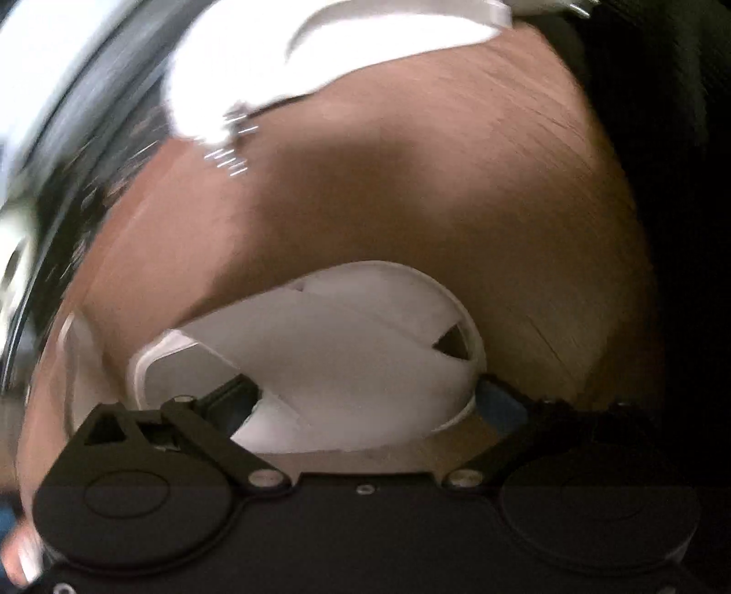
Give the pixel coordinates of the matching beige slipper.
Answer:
(346, 347)

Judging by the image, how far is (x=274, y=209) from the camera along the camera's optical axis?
0.663 feet

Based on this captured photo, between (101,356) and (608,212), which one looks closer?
(608,212)

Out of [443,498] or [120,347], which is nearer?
[443,498]

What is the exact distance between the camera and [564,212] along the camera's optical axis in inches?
6.17

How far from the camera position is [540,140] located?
163mm

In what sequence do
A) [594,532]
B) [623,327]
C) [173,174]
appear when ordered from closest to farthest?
[594,532], [623,327], [173,174]

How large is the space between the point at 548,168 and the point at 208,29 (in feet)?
0.73

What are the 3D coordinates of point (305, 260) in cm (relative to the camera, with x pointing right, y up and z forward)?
(-3.5, 2.2, 19.3)

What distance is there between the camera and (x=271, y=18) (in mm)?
149

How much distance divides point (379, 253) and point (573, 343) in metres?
0.11

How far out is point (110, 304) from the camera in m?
0.24

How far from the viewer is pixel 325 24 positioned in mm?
171

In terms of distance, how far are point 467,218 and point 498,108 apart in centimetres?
7.6

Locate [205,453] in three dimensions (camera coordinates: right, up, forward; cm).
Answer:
(-3.4, -3.3, 6.1)

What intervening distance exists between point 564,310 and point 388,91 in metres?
0.17

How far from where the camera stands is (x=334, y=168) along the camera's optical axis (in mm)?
194

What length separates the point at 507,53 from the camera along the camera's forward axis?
0.17m
